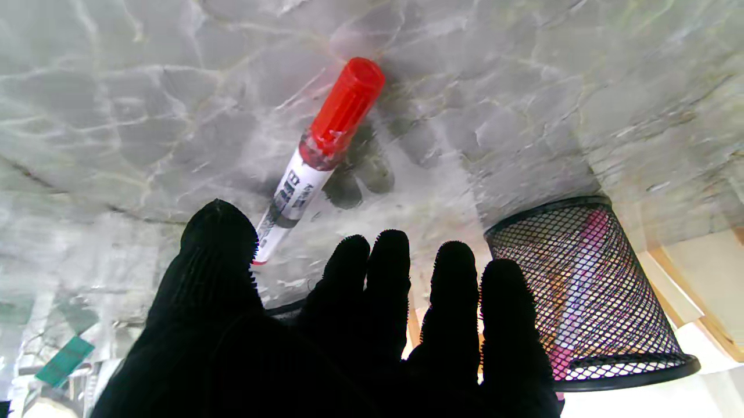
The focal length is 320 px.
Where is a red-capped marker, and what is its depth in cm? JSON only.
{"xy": [355, 92], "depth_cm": 7.5}
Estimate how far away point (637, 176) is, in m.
0.17
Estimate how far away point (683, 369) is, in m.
0.15
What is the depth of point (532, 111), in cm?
10.7
